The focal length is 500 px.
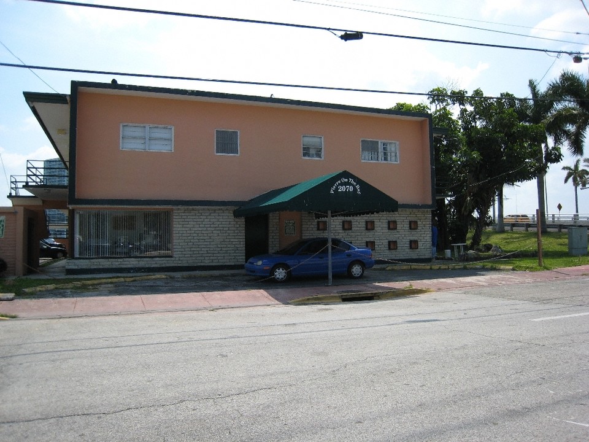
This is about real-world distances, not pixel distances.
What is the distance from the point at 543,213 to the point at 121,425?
143 feet

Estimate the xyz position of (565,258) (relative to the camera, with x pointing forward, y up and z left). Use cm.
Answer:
(2420, -178, -1303)

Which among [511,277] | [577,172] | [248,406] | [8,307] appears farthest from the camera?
[577,172]

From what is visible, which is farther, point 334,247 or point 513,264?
point 513,264

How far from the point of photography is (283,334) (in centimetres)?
873

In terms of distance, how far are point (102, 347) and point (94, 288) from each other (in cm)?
781

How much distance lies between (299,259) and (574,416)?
12094mm

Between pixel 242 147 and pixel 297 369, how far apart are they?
47.2ft

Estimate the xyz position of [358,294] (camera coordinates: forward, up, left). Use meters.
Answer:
(13.93, -2.04, -1.75)

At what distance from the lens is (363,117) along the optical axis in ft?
71.6

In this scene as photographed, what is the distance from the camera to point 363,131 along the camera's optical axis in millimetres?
21797

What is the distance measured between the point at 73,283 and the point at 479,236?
71.5 feet

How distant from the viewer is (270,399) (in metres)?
5.31

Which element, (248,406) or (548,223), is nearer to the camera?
(248,406)

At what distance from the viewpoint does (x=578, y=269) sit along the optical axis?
19.6 meters

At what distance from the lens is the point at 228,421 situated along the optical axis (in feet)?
15.4

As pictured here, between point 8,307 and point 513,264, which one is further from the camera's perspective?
point 513,264

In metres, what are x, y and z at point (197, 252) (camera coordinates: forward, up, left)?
(18.92, -1.19, 3.65)

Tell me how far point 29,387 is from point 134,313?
5914mm

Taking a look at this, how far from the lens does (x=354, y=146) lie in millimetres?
21562

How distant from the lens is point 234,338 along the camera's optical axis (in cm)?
841

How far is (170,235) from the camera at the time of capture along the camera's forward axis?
18.8 metres

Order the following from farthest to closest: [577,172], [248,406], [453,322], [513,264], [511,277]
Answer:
1. [577,172]
2. [513,264]
3. [511,277]
4. [453,322]
5. [248,406]
